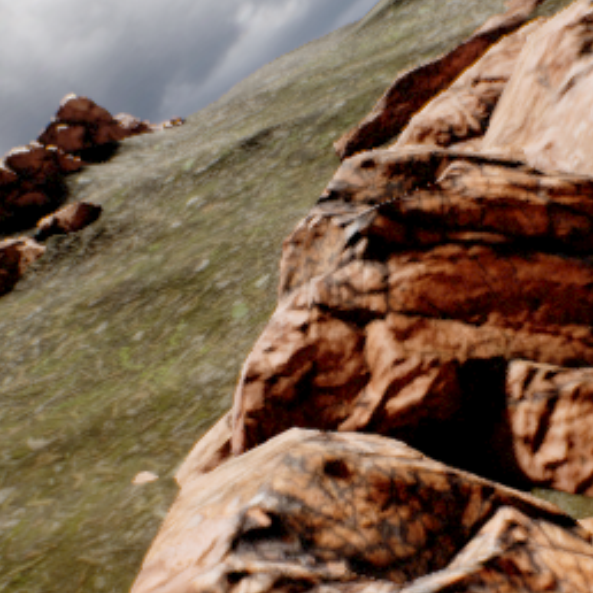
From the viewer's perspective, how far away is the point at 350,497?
573 inches

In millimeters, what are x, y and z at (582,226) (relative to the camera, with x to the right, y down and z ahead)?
(9640, -2338, 23977)

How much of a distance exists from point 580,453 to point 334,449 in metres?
6.69

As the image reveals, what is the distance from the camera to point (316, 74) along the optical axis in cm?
7530

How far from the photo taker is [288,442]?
1627cm

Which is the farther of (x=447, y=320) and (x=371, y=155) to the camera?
(x=371, y=155)

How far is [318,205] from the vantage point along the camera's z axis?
27653mm

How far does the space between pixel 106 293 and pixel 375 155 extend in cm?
2670

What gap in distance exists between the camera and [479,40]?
51582 mm

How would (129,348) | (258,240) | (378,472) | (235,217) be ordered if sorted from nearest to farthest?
1. (378,472)
2. (129,348)
3. (258,240)
4. (235,217)

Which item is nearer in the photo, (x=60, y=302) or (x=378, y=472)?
(x=378, y=472)

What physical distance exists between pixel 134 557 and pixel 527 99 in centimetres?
2651

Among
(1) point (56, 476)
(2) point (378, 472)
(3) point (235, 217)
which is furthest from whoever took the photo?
(3) point (235, 217)

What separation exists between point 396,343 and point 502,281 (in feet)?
13.7

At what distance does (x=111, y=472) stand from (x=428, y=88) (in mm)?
34650

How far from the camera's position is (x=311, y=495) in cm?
1445

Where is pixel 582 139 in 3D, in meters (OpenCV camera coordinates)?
(11.55, -6.30, 28.86)

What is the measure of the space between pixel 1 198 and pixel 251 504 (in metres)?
62.6

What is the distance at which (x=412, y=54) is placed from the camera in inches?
2496

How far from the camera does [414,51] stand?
63640mm

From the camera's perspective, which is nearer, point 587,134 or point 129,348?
point 587,134

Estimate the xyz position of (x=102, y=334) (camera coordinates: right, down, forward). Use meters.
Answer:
(-11.27, 2.31, 44.60)

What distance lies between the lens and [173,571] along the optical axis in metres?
14.1
